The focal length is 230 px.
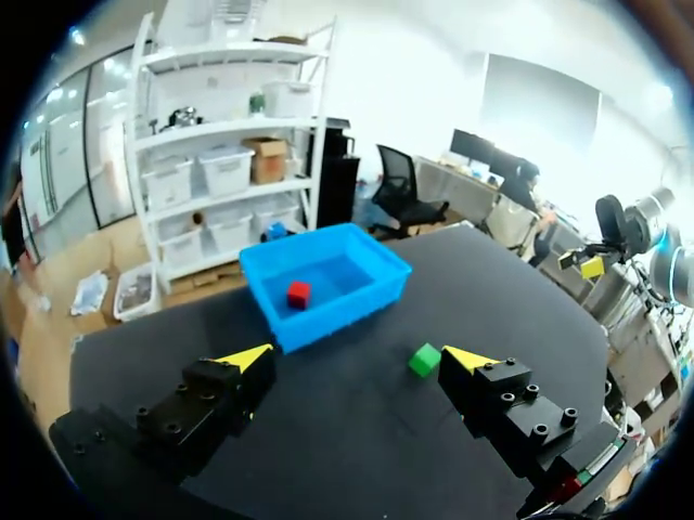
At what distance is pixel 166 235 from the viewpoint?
40.76 inches

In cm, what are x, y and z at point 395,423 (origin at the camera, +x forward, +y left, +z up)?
(22.2, -4.6, -18.8)

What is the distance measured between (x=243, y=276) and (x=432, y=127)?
2.571 metres

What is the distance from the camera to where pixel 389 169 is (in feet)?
5.140

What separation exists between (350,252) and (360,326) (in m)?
0.175

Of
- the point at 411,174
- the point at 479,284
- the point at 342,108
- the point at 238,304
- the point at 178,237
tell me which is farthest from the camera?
the point at 342,108

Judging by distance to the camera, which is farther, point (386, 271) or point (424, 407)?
point (386, 271)

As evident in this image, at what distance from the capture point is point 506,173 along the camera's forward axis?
2.257m

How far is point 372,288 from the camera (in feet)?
1.021

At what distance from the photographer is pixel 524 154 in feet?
7.216

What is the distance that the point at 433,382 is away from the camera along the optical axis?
0.273m

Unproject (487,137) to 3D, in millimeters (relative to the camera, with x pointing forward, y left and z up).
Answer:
(2542, -1892, 1857)

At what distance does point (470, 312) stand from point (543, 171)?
2.991 m

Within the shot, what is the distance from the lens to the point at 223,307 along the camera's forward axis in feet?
1.051

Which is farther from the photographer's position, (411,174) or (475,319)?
(411,174)

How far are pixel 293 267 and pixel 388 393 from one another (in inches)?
10.66

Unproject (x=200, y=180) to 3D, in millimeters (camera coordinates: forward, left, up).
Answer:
(1079, 948, 512)

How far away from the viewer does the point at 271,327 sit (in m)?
0.293

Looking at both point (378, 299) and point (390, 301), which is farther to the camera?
point (390, 301)

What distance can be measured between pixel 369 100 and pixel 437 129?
112.1 cm

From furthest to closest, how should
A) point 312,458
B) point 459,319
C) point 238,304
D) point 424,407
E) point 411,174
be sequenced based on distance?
point 411,174, point 459,319, point 238,304, point 424,407, point 312,458

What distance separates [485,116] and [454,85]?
0.738 meters

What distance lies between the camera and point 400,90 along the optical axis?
5.908ft
